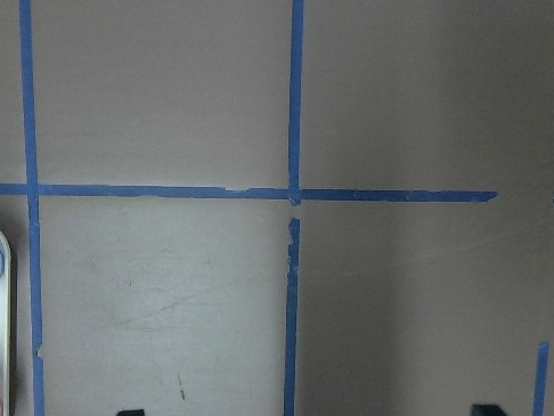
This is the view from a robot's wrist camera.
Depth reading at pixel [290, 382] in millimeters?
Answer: Approximately 499 mm.
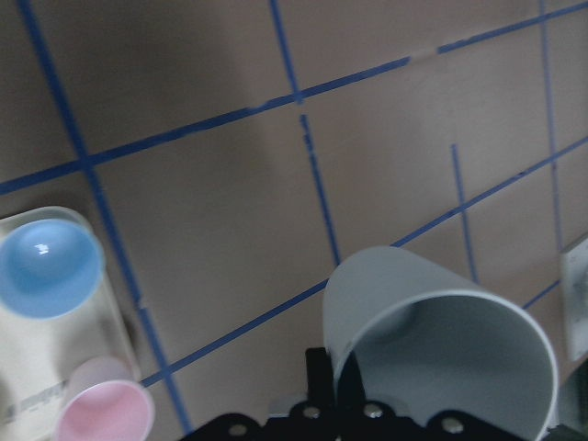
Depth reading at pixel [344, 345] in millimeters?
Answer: Approximately 136 mm.
